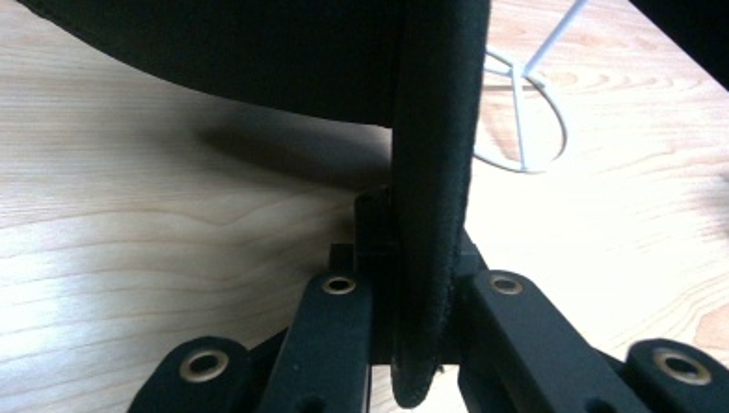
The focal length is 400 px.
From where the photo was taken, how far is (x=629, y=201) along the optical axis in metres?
0.276

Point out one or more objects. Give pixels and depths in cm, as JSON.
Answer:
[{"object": "brim", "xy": [426, 218], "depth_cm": 6.8}]

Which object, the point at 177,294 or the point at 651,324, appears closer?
the point at 177,294

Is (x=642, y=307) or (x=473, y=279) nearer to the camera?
(x=473, y=279)

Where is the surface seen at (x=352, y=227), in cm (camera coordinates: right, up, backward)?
(-0.6, -1.0, -18.3)

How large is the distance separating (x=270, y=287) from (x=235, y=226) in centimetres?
3.0

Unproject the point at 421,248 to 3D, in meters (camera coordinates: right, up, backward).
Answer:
(0.010, -0.007, -0.071)

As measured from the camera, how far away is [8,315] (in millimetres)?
121

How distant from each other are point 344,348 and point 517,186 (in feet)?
0.684

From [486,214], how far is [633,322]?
0.094 meters

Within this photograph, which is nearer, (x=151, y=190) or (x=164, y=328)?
(x=164, y=328)

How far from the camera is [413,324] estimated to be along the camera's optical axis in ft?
0.254

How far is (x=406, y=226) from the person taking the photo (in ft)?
0.256

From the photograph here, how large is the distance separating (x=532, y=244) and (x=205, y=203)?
6.56 inches

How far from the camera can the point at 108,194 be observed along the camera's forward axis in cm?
15.3

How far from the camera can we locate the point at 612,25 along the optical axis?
477mm

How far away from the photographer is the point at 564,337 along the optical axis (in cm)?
6.1

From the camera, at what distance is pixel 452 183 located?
6.2cm
